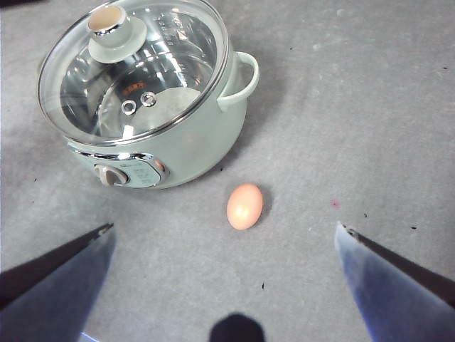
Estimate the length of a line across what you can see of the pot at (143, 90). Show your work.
Real span: about 22.9 cm
Edges: (72, 152), (225, 29)
Span in the image = sqrt((225 - 72)^2 + (152 - 29)^2) = 196 px
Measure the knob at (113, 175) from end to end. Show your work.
Real span: about 3.3 cm
Edges: (97, 175), (126, 175)
Span in the image = 126 - 97 = 29 px
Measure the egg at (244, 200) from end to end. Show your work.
Real span: about 5.5 cm
Edges: (244, 184), (244, 229)
Span in the image = 229 - 184 = 45 px
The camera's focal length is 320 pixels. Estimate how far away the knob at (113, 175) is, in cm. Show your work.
Depth = focal length * real span / span in the image = 320 * 3.3 / 29 = 36.4 cm
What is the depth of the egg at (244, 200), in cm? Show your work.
Depth = focal length * real span / span in the image = 320 * 5.5 / 45 = 39.1 cm
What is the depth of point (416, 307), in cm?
8.8
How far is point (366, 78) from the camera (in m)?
0.469
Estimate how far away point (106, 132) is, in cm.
44.8
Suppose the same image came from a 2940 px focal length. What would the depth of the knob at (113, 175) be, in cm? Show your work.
Depth = focal length * real span / span in the image = 2940 * 3.3 / 29 = 334.6 cm
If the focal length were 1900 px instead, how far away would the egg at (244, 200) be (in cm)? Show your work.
Depth = focal length * real span / span in the image = 1900 * 5.5 / 45 = 232.2 cm
